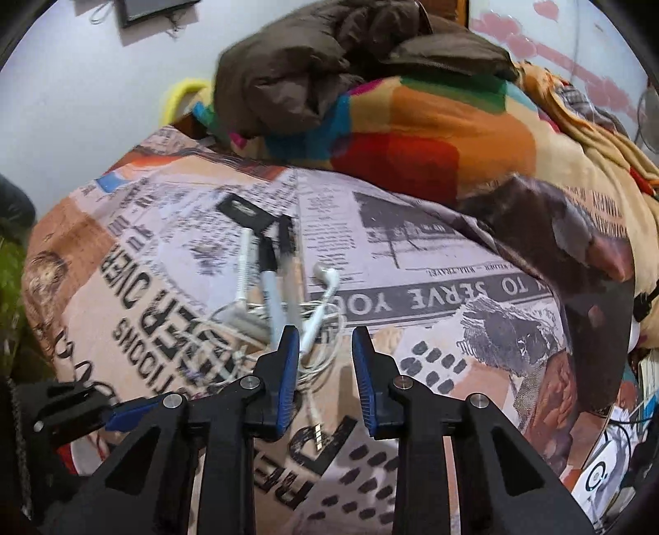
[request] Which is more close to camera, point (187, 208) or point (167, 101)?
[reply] Point (187, 208).
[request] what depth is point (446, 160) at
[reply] 241 millimeters.
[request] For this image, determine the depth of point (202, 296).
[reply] 186 millimeters.
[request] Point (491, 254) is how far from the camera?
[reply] 184 millimeters.
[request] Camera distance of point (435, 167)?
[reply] 250 millimeters.
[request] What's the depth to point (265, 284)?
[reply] 174 millimeters.
